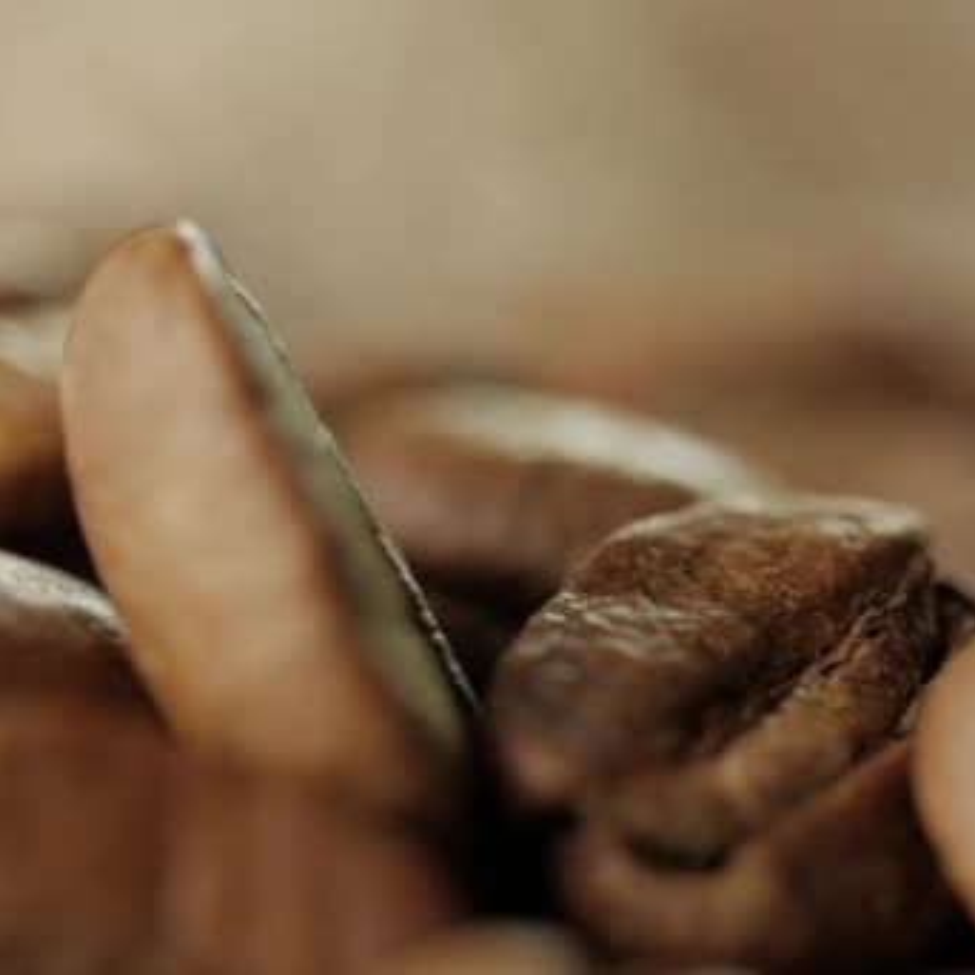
How far does the roasted coffee bean at (246, 540) lie from the point of view of this shot? Reply in plain English.

Looks like 4.7 cm.

The spot at (799, 808): more than 3 cm from the lens or not? Answer yes or no.

yes

Looking at this photo, what's the depth of the spot at (69, 665)? Reply in plain English.

5.0 cm from the camera.

Can you tell how far the spot at (614, 716) is from the camera? Reply in plain English.

I'd say 4.9 cm.

what depth is the spot at (802, 771) at
Reply in plain English.

5.1 cm from the camera.

